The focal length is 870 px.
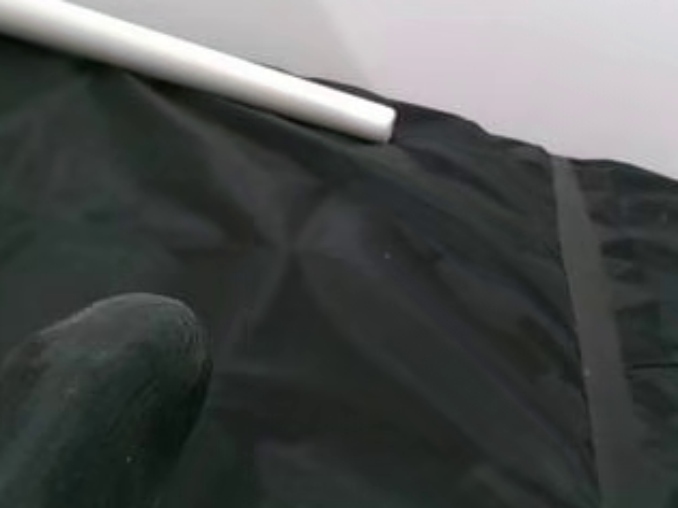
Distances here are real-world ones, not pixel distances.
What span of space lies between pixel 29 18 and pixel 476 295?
0.38 metres

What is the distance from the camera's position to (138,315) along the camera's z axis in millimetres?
88

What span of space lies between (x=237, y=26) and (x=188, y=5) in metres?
0.04

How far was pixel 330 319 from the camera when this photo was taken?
1.046ft

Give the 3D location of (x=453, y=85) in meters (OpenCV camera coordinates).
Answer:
(0.083, -0.122, 0.618)

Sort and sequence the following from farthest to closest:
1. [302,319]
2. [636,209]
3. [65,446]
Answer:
[636,209]
[302,319]
[65,446]

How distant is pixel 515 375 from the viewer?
314 mm

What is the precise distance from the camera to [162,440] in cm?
8.7

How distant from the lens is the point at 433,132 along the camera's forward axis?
0.58 meters

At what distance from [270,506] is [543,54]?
45.9cm

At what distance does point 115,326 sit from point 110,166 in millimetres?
344

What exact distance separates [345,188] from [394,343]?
154 mm

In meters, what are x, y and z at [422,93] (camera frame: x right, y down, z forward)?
(0.062, -0.116, 0.625)

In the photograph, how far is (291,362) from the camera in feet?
0.94

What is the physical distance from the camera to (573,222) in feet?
1.61

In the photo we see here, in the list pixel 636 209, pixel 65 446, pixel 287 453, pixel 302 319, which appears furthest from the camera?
pixel 636 209

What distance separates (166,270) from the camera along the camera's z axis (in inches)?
12.94

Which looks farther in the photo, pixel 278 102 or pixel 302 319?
pixel 278 102

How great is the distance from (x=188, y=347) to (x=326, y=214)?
0.32m

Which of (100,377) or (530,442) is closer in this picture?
(100,377)

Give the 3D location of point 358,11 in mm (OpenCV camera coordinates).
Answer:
(15, -172, 613)

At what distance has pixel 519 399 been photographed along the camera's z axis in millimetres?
299

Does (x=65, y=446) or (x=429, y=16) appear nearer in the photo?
(x=65, y=446)
